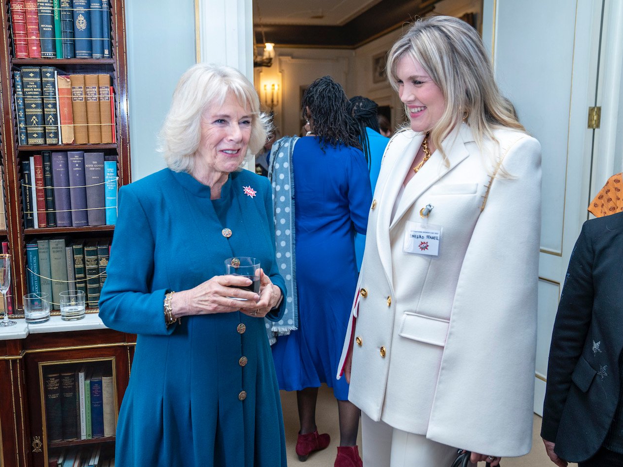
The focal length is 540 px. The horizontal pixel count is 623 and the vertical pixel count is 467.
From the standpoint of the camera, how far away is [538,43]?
10.5ft

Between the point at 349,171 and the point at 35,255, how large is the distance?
4.92ft

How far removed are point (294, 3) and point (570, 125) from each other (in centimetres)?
564

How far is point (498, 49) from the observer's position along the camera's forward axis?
3.57 m

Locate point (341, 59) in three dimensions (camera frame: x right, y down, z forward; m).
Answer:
(0.53, -3.03, 9.37)

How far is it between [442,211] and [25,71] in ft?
6.35

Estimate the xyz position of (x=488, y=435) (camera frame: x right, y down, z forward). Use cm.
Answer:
(42, 47, 127)

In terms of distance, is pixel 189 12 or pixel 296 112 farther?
pixel 296 112

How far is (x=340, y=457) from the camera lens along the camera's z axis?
263cm

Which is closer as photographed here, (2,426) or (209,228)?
(209,228)

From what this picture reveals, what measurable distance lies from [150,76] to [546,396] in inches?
80.3

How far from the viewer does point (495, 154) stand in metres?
1.26

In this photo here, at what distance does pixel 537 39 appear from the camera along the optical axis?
10.5 ft

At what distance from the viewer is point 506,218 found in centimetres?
124

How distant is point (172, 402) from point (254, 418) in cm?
24

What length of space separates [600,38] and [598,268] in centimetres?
202

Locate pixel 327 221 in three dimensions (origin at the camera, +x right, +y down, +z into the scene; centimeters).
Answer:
(8, -6, 271)

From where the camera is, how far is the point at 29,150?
7.85 feet

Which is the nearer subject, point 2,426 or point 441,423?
point 441,423

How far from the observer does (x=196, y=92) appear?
55.8 inches

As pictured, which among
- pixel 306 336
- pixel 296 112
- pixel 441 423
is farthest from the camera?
pixel 296 112

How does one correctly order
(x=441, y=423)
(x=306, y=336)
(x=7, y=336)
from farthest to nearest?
(x=306, y=336)
(x=7, y=336)
(x=441, y=423)

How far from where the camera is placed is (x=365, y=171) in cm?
271
